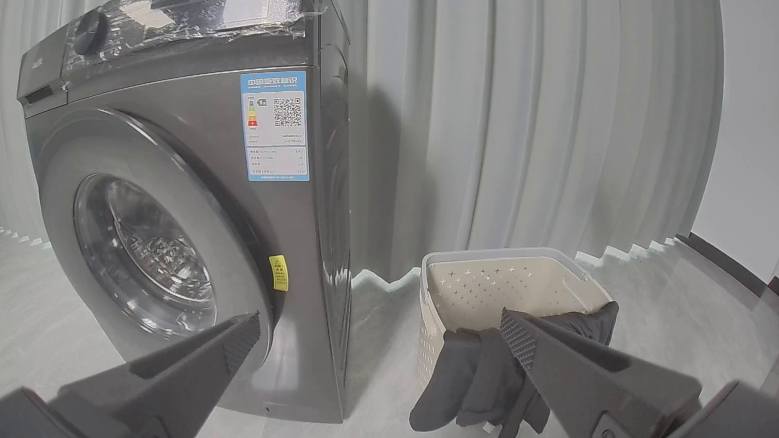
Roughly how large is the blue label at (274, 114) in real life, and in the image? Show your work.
Actual size ≈ 10.9 cm
Endpoints: (273, 71), (277, 181)
Apparent size = sqrt((277 - 273)^2 + (181 - 71)^2) = 110 px
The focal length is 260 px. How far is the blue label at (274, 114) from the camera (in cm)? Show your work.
Distance from the camera = focal length * actual size / apparent size = 260 * 10.9 / 110 = 25.8 cm
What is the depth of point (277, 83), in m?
0.23
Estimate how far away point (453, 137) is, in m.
0.81
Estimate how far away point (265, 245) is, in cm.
28.8
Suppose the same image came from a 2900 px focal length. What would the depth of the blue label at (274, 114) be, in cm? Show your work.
Distance from the camera = focal length * actual size / apparent size = 2900 * 10.9 / 110 = 287.4 cm
